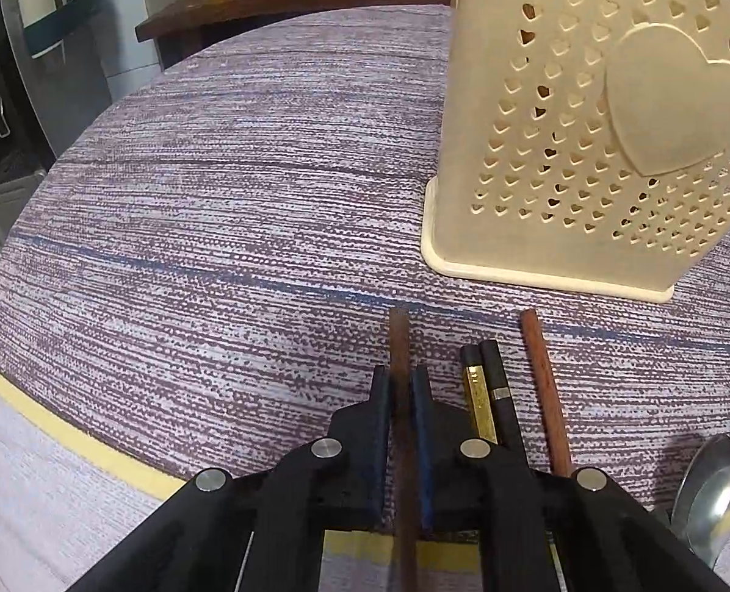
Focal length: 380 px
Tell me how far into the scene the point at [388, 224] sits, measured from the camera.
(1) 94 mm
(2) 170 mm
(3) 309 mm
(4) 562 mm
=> 2
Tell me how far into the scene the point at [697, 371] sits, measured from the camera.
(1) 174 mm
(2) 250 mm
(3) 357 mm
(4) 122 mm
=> 4
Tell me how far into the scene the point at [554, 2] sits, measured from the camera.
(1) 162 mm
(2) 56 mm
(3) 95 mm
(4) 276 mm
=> 2
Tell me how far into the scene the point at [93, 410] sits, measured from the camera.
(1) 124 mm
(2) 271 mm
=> 1
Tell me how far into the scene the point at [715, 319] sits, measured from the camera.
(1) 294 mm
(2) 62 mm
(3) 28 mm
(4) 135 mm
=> 4
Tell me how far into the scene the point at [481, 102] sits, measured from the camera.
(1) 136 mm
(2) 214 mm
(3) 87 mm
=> 3
